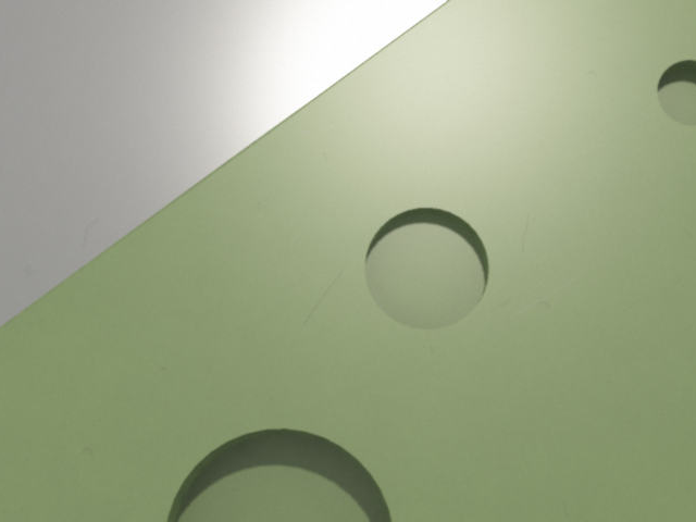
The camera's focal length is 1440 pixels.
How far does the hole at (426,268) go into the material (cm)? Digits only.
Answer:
0.5
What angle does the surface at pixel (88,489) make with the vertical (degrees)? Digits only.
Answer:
90
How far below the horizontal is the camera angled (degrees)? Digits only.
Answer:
80
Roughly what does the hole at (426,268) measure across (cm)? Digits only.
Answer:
2.0
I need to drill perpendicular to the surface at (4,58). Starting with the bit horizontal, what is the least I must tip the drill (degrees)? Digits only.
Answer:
90
